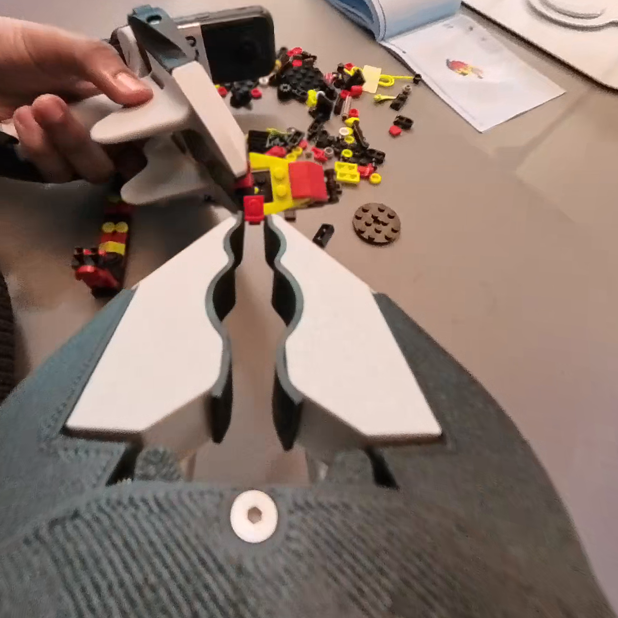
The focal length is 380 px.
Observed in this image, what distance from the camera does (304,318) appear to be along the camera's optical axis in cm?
8.9

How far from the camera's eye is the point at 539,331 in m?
0.254

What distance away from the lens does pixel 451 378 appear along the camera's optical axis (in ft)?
0.264

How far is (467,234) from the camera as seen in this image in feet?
0.897

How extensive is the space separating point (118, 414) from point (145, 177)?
15.9cm

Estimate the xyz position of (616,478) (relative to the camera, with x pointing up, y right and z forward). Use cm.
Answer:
(-8.0, 15.0, 23.1)

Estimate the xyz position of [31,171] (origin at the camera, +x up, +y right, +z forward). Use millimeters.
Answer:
(74, -151, 181)

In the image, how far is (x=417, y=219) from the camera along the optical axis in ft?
0.892

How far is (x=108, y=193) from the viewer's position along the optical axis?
9.51 inches

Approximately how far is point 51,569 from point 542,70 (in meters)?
0.461

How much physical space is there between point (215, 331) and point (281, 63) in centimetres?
31.3

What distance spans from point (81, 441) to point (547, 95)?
0.421m

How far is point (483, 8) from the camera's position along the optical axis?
37.3cm

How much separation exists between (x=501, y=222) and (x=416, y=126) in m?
0.100

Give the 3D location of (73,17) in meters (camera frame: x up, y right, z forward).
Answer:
(0.277, -0.223, 0.302)

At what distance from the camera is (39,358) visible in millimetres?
201

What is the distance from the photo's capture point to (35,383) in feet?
0.222

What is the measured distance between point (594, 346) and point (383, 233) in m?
0.135
